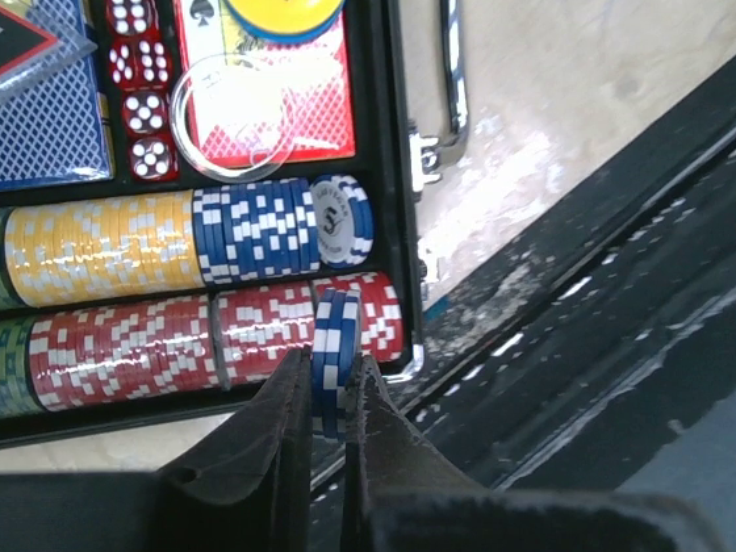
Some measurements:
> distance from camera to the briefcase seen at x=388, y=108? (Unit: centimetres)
Roughly 22.0cm.
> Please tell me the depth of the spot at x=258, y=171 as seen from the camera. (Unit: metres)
The camera is 0.226m from the spot at x=258, y=171.
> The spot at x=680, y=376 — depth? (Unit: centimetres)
Roughly 30.8cm.
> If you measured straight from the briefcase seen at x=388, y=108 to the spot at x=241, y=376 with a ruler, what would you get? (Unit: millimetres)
Somewhere around 122mm.
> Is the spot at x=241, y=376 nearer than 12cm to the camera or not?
no
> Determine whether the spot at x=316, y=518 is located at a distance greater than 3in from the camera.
yes
